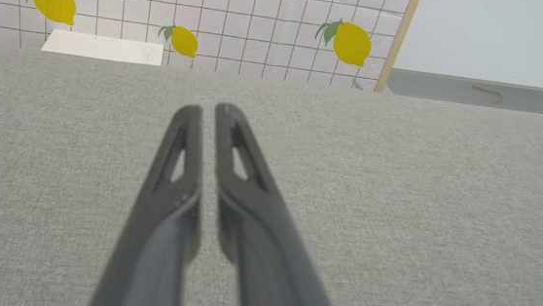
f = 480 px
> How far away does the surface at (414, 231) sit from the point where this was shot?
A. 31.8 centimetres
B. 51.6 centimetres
A
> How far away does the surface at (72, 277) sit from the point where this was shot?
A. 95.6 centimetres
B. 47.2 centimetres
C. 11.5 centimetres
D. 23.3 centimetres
D
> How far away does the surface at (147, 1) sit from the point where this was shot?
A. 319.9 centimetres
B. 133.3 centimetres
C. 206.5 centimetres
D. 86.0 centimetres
D
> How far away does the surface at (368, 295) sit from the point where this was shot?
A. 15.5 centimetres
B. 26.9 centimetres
B
